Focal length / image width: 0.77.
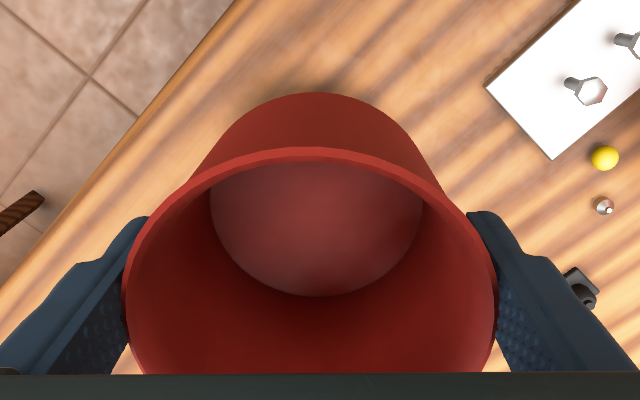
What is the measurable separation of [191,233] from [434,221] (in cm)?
8.5

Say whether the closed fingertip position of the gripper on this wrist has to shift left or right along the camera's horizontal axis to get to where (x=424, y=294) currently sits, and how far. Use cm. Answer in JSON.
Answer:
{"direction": "right", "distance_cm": 3.9}

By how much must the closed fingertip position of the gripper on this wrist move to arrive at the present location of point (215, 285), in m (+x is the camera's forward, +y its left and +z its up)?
(0.021, 0.037, -0.019)

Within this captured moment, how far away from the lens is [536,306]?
0.363ft

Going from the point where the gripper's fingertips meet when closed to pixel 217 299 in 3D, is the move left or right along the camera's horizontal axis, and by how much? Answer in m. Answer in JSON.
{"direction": "left", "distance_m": 0.035}

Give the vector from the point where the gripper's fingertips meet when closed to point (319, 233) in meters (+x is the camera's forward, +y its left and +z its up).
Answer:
(0.039, -0.002, 0.000)

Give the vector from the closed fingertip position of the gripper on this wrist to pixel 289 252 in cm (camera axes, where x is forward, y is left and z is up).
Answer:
(4.3, 1.1, -0.8)

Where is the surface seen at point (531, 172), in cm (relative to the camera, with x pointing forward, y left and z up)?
(57.1, -24.5, 3.2)

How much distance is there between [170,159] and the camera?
1.877ft

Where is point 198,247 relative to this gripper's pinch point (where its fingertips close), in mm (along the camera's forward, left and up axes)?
(17, 42, -4)

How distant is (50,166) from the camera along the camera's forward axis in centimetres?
141.2

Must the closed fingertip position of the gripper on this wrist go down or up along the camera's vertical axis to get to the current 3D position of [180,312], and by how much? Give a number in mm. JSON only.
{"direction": "down", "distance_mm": 22}

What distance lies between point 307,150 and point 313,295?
117 mm

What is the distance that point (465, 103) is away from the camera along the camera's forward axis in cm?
54.1

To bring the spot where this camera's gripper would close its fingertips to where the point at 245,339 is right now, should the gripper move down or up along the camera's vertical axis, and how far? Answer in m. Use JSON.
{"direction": "down", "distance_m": 0.037}

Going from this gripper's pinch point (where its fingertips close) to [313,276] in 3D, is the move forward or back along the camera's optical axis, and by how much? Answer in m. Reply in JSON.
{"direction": "forward", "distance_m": 0.047}

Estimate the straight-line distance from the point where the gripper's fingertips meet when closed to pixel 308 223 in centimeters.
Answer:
3.8

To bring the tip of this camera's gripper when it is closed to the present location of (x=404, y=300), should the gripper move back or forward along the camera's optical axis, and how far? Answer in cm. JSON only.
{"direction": "forward", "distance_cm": 2.1}

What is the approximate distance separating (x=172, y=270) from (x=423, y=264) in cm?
9.0

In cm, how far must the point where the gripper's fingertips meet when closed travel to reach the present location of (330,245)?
4.2
